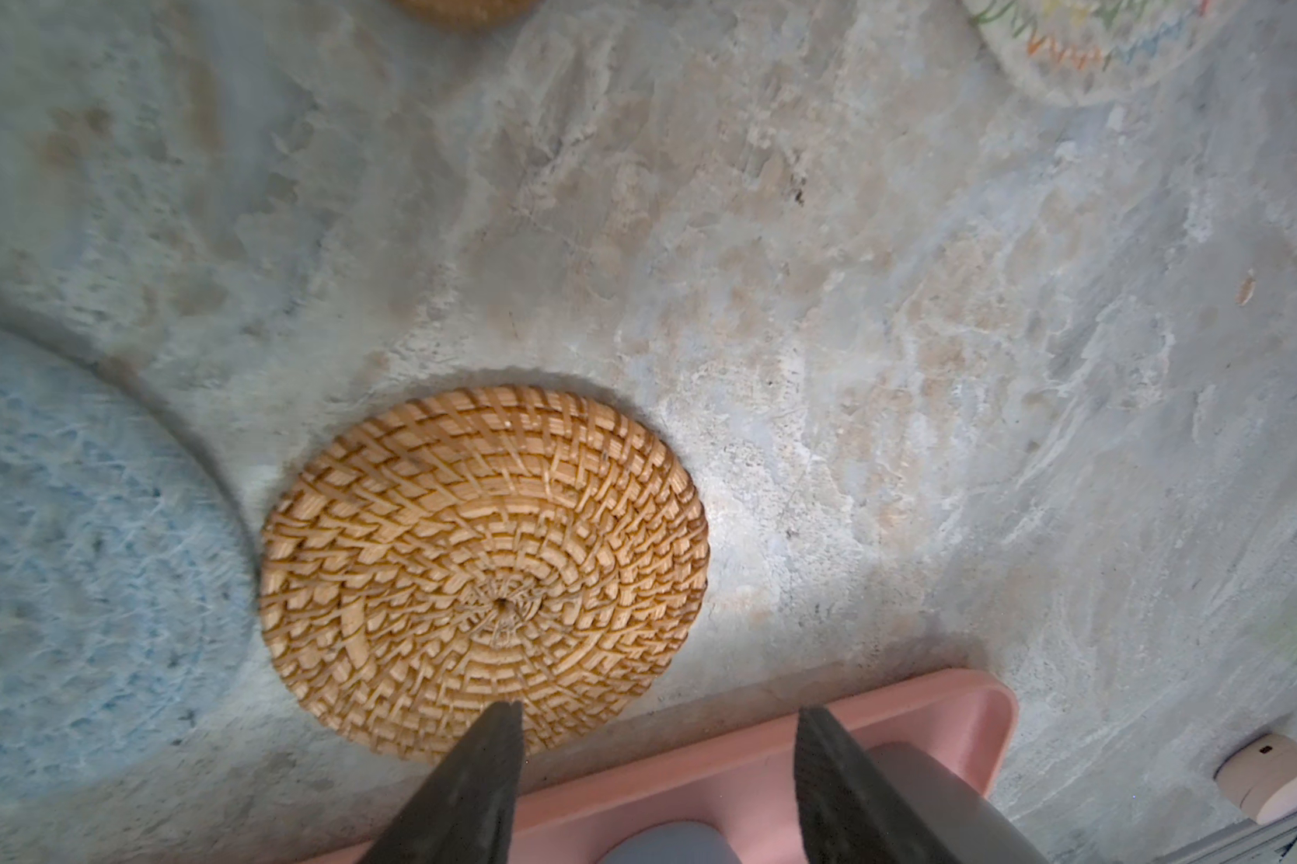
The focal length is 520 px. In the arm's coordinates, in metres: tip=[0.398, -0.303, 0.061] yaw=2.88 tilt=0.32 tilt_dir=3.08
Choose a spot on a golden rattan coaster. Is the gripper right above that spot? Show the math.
Golden rattan coaster: at (485, 569)
Spot straight below the gripper: (599, 562)
Error right in the image ≈ -0.028 m
Error up in the image ≈ 0.003 m
Image right, in the arm's axes = (cos(yaw), sin(yaw)) = (cos(2.88), sin(2.88)) = (-0.966, 0.259)
Image up, in the arm's axes = (-sin(yaw), cos(yaw)) = (-0.259, -0.966)
Move = error right * image right + error up * image up = -0.028 * (-0.966, 0.259) + 0.003 * (-0.259, -0.966) = (0.026, -0.010) m
Goal = tip + move = (0.398, -0.303) + (0.026, -0.010) = (0.424, -0.313) m
Length of the move = sqrt(0.026^2 + (-0.010)^2) = 0.028 m
Lined up (within 0.02 m)? 0.028 >= 0.02, so no
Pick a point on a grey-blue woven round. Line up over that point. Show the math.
Grey-blue woven round: at (61, 546)
Spot straight below the gripper: (599, 562)
Error right in the image ≈ -0.101 m
Error up in the image ≈ 0.026 m
Image right, in the arm's axes = (cos(yaw), sin(yaw)) = (cos(2.88), sin(2.88)) = (-0.966, 0.259)
Image up, in the arm's axes = (-sin(yaw), cos(yaw)) = (-0.259, -0.966)
Move = error right * image right + error up * image up = -0.101 * (-0.966, 0.259) + 0.026 * (-0.259, -0.966) = (0.091, -0.051) m
Goal = tip + move = (0.398, -0.303) + (0.091, -0.051) = (0.489, -0.354) m
Length of the move = sqrt(0.091^2 + (-0.051)^2) = 0.104 m
Already lined up (within 0.02 m)? 0.104 >= 0.02, so no
